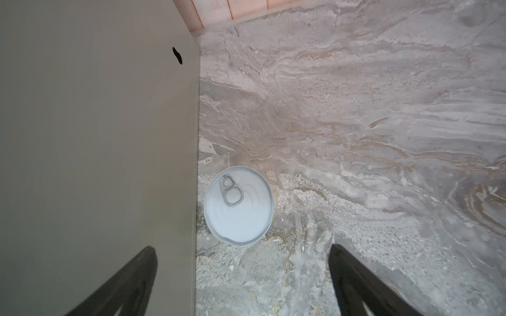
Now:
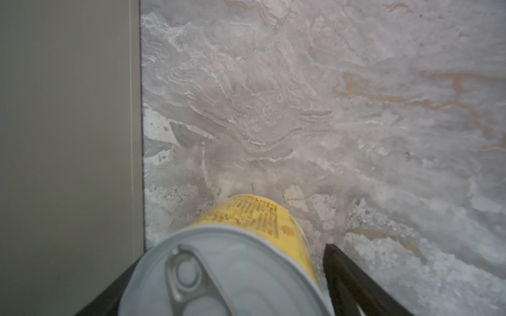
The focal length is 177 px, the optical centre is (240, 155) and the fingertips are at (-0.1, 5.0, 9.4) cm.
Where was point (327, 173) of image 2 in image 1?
[284, 164]
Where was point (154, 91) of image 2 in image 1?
[205, 129]
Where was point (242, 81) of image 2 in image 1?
[247, 125]
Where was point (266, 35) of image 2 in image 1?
[257, 106]
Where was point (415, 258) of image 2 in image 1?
[322, 198]
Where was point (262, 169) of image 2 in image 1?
[256, 163]
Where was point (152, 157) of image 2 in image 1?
[202, 160]
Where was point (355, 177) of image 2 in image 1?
[296, 165]
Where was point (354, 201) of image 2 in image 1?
[296, 175]
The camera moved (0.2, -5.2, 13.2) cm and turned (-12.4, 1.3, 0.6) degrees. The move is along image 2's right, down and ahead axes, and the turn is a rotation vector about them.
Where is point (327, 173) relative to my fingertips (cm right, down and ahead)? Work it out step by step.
Match in image 1: (284, 164)
Lens distortion: small
Corrected for the turn = (284, 164) rotated by (12.4, -1.3, -0.6) degrees = (280, 125)
Disparity in y = 125 - 173 = -48 px
Pixels from centre = 125 - 155 = -30 px
Depth = (focal length · move down - pixels from centre · move ahead) / disparity = (177 · (-5.2) - (-30) · 13.2) / (-48) = (-920.4 - (-396)) / (-48) = -524.4 / (-48) = 10.9 cm
Right of the camera = (x - centre x) · depth / focal length = (327 - 240) · 10.9 / 177 = 5.4 cm
Down from the camera = (y - centre y) · depth / focal length = (173 - 155) · 10.9 / 177 = 1.1 cm
Offset = (right, down, depth) - fingertips = (5.4, 1.1, 10.9) - (-0.1, 5.0, 9.4) = (5.5, -3.9, 1.5) cm
Between the fingers? no
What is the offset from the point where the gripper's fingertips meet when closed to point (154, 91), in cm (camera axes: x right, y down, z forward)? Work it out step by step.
Match in image 1: (205, 129)
Lens distortion: small
Corrected for the turn = (205, 129) rotated by (12.4, -1.3, -0.6) degrees = (198, 88)
Disparity in x = 198 - 154 = 44 px
Pixels from centre = 198 - 240 = -42 px
Depth = (focal length · move right - pixels from centre · move ahead) / disparity = (177 · 0.2 - (-42) · 13.2) / 44 = (35.4 - (-554.4)) / 44 = 589.8 / 44 = 13.4 cm
Right of the camera ≈ -6.5 cm
Down from the camera ≈ -4.5 cm
Offset = (right, down, depth) - fingertips = (-6.5, -4.5, 13.4) - (-0.1, 5.0, 9.4) = (-6.4, -9.5, 4.0) cm
Between the fingers? no
